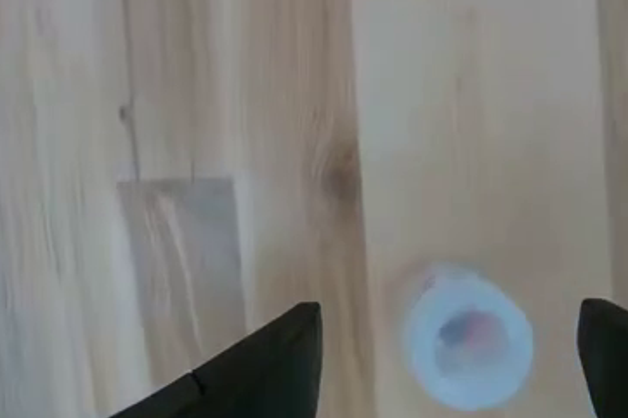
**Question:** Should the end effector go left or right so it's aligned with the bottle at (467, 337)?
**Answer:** right

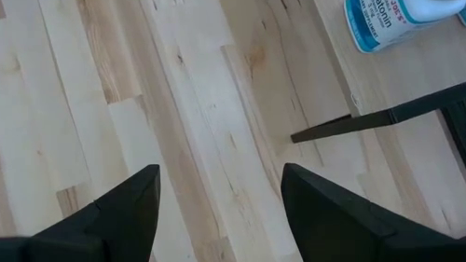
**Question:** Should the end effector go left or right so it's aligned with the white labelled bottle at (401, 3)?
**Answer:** right

